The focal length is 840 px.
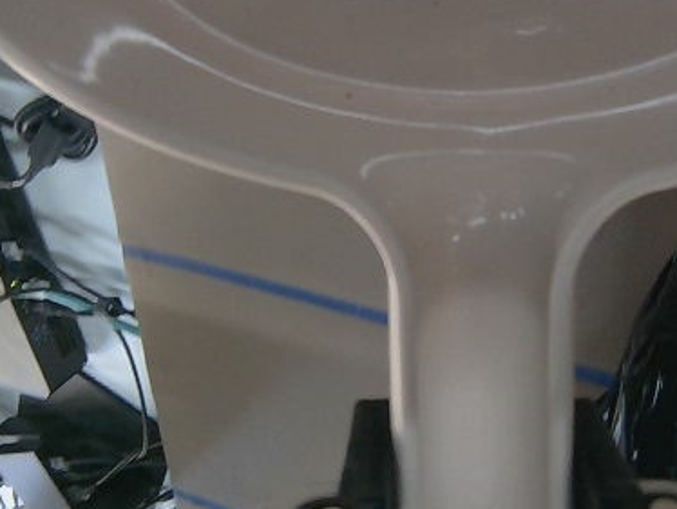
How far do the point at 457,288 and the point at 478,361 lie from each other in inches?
0.49

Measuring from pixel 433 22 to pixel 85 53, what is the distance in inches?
2.68

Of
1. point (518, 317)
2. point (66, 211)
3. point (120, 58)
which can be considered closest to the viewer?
point (518, 317)

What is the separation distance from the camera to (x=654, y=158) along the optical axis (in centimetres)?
14.0

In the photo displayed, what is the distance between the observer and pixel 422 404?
13.3 centimetres

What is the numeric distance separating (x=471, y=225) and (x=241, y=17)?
6.9cm

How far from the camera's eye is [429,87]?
16.9 centimetres

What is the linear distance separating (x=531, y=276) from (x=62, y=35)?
0.297 ft

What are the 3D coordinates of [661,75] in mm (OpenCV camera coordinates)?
(62, -35, 156)

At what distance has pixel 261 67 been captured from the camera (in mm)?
171

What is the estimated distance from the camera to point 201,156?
14.2 centimetres

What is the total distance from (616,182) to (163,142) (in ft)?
0.251

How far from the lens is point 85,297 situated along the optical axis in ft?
2.544

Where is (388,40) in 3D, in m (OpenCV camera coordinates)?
(0.010, -0.044, 0.172)

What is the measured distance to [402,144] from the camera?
15.3 centimetres

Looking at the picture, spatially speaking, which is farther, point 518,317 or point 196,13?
point 196,13

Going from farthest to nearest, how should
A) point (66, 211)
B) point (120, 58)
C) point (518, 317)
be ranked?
point (66, 211)
point (120, 58)
point (518, 317)

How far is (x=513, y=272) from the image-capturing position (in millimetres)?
136

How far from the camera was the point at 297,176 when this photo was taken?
14.6 centimetres

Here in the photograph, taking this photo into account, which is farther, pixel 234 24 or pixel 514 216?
pixel 234 24

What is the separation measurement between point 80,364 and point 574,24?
2.415 feet

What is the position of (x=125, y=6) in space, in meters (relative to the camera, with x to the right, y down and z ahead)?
(-0.041, -0.048, 0.167)

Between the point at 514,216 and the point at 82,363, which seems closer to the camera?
the point at 514,216
